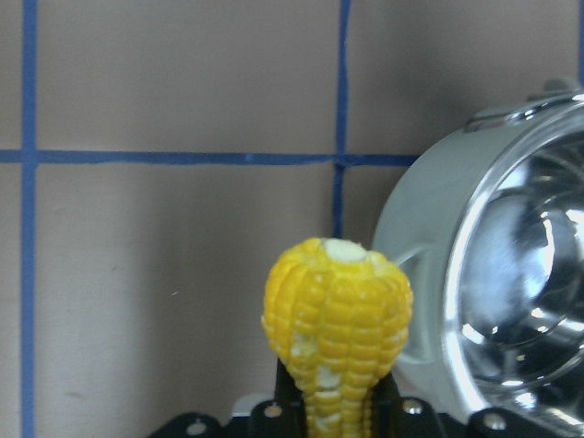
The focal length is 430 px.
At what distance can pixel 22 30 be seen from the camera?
322 mm

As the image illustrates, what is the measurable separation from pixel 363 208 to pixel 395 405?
0.27m

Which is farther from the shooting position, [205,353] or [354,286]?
[205,353]

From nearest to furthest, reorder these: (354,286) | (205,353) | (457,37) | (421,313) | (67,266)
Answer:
1. (354,286)
2. (421,313)
3. (67,266)
4. (205,353)
5. (457,37)

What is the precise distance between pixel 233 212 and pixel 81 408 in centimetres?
19.7

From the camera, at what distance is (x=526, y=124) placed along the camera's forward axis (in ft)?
0.88

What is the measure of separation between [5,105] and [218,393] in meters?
0.28

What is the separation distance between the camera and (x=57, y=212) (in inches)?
13.03

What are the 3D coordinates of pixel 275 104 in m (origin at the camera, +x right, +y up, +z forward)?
(-0.014, 0.096, 0.359)

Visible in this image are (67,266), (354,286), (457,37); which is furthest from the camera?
(457,37)

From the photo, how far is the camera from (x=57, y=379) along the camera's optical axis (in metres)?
0.34

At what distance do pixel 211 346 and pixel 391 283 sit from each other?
10.33 inches

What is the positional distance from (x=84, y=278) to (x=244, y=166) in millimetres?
153

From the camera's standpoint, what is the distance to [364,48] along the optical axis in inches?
14.62

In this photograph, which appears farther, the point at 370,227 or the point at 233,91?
the point at 370,227

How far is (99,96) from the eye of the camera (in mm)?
334

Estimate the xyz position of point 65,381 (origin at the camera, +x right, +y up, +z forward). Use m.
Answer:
(-0.178, -0.128, 0.336)

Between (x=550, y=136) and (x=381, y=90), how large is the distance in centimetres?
15.1

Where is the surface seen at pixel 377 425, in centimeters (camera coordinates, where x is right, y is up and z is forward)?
(2.5, -6.0, 12.3)

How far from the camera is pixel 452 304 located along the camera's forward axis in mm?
251

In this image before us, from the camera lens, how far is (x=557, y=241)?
14.54 inches

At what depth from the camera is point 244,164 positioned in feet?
1.17

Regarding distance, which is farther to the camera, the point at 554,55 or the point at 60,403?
the point at 554,55
